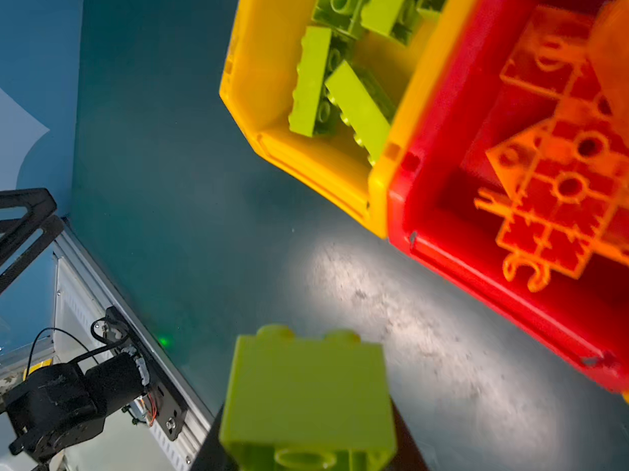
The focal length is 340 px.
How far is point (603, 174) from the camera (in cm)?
13.6
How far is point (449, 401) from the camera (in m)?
0.23
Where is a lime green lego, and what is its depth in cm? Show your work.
Position in the image: (306, 435)
Endpoints: (224, 410), (393, 423)
Apparent size = sqrt((393 - 224)^2 + (423 - 410)^2) = 169 px
True size ≈ 3.3 cm
Distance = focal length * true size / apparent size = 340 * 3.3 / 169 = 6.6 cm
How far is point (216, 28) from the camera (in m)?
0.32
